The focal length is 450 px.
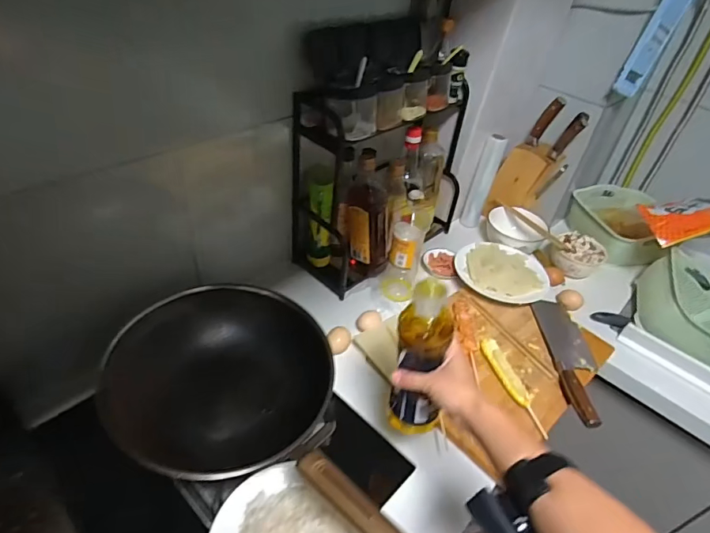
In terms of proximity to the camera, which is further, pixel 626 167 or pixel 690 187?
pixel 690 187

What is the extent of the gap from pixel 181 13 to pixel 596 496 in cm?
98.8

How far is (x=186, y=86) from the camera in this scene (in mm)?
920

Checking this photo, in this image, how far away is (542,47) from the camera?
100.5 cm

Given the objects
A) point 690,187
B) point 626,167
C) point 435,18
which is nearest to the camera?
point 435,18

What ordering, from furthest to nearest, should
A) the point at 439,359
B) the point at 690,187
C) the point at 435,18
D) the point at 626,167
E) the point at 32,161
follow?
the point at 690,187 > the point at 626,167 > the point at 435,18 > the point at 32,161 > the point at 439,359

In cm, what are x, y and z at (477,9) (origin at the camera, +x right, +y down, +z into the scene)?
(23.6, -49.5, 86.5)

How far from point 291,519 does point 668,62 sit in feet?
4.083

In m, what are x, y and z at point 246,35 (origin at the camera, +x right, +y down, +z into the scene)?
(-0.218, -0.463, 0.897)

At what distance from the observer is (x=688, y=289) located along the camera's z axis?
1.059 m

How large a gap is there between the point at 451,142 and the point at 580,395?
0.593 m

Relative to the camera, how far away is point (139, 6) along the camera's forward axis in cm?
82.8

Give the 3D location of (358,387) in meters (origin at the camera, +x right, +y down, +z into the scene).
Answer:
(0.006, 0.217, 0.809)

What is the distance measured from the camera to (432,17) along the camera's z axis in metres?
0.880

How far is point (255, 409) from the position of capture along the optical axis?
2.158 ft

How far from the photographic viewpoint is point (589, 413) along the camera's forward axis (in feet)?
2.441

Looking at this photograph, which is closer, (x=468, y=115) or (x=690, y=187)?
(x=468, y=115)

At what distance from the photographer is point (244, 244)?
1.022m

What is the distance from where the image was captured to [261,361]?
2.292ft

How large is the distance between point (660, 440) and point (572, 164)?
62.9 cm

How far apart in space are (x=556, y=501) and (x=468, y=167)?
817 millimetres

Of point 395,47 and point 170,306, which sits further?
point 395,47

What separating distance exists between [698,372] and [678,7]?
2.337 feet
